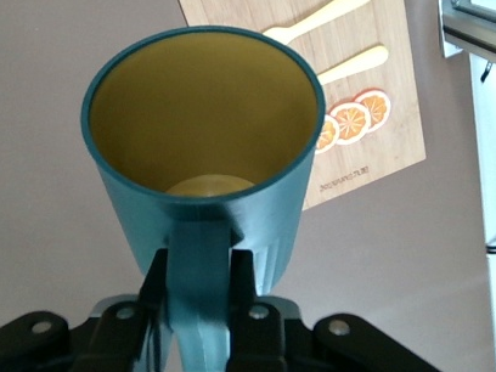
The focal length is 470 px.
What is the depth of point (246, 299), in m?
0.127
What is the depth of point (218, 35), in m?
0.177
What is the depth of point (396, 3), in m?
0.532
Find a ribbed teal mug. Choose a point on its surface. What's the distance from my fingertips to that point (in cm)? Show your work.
Where the fingertips would meet: pixel (202, 295), depth ~ 16.4 cm
Ribbed teal mug: pixel (202, 117), depth ~ 19.6 cm
Ahead = object depth - fingertip depth = 19.6 - 16.4 = 3.2 cm
Right of the fingertips ~ -0.2 cm
Down from the fingertips ~ -6.2 cm
Total distance = sqrt(ahead**2 + right**2 + down**2) = sqrt(3.2**2 + (-0.2)**2 + (-6.2)**2) = 7.0 cm
